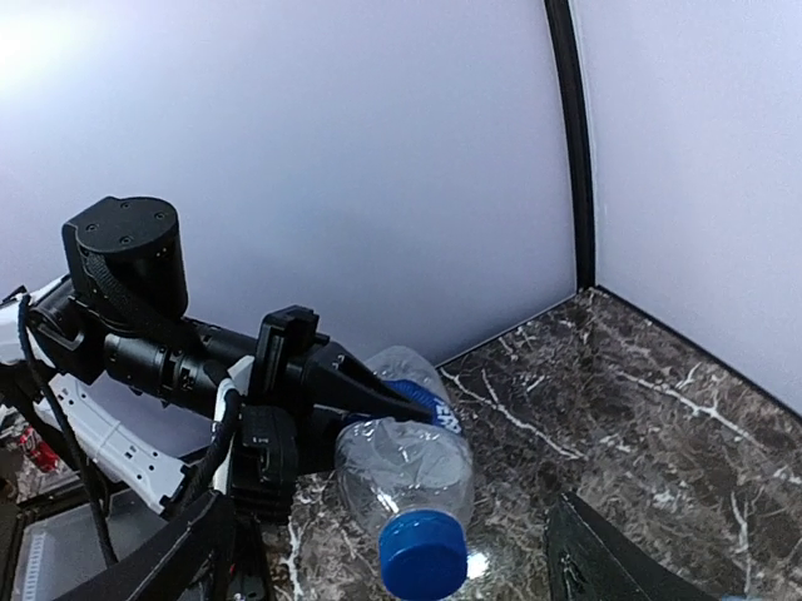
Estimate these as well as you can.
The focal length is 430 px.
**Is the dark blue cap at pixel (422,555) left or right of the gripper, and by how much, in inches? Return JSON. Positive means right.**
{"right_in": 0.4}

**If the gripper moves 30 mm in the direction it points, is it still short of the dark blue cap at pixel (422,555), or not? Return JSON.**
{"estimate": false}

